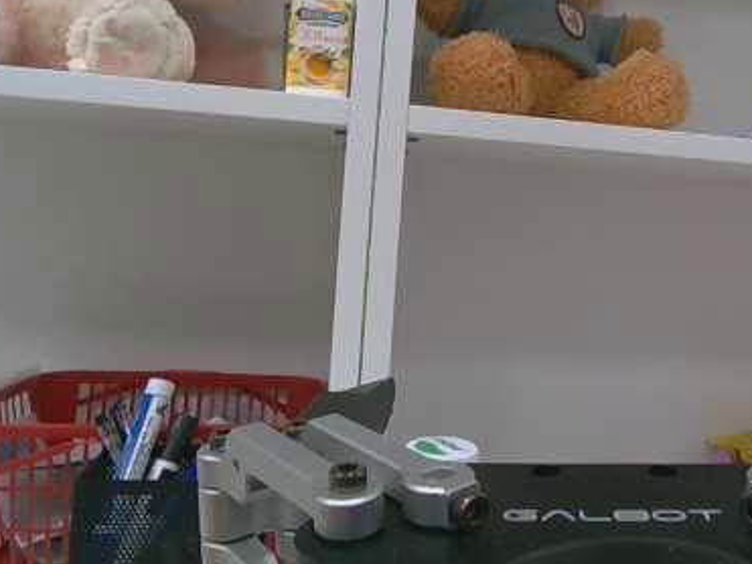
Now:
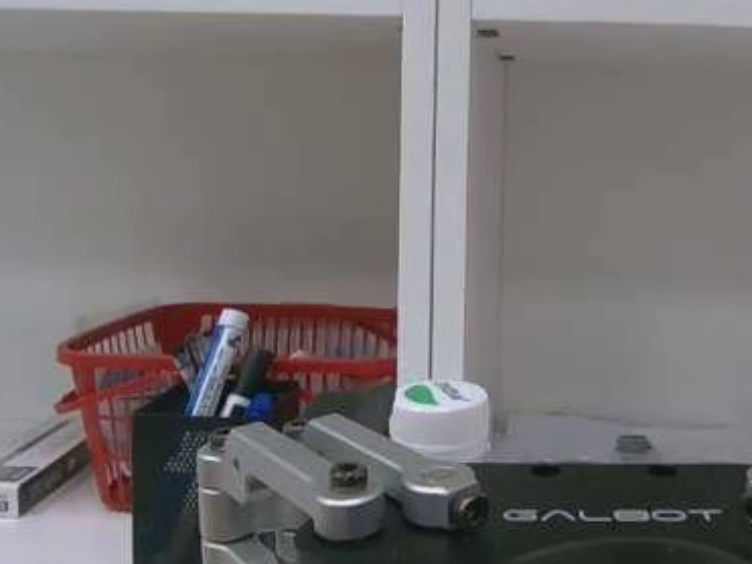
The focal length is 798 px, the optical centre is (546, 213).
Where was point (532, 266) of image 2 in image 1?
[411, 336]
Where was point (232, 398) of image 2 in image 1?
[159, 463]
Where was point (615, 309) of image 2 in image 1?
[485, 374]
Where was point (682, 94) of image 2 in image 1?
[548, 188]
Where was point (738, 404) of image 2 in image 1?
[588, 457]
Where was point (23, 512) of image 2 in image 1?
out of view
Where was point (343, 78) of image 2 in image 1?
[241, 157]
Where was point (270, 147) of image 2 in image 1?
[163, 218]
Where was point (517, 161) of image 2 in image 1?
[403, 240]
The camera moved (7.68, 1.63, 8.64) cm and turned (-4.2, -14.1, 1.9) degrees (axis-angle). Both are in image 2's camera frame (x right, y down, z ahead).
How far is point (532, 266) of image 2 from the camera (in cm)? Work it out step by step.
In image 1: (411, 336)
Lens distortion: small
Without the rotation = (411, 336) rotated by (4.2, 14.1, -1.9) degrees = (612, 277)
Disparity in x = 612 - 532 = 80 px
Pixels from centre = 612 - 546 = 66 px
Depth = (focal length * move right - pixels from centre * move ahead) / disparity = (798 * 7.68 - 66 * 8.64) / 80 = (6128.64 - 570.24) / 80 = 5558.4 / 80 = 69.5 cm
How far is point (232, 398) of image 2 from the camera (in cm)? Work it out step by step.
In image 1: (159, 463)
Lens distortion: small
Without the rotation = (159, 463) rotated by (4.2, 14.1, -1.9) degrees = (391, 391)
Disparity in x = 391 - 232 = 159 px
Pixels from centre = 391 - 546 = -155 px
Depth = (focal length * move right - pixels from centre * move ahead) / disparity = (798 * 7.68 - (-155) * 8.64) / 159 = (6128.64 - (-1339.2)) / 159 = 7467.84 / 159 = 47.0 cm
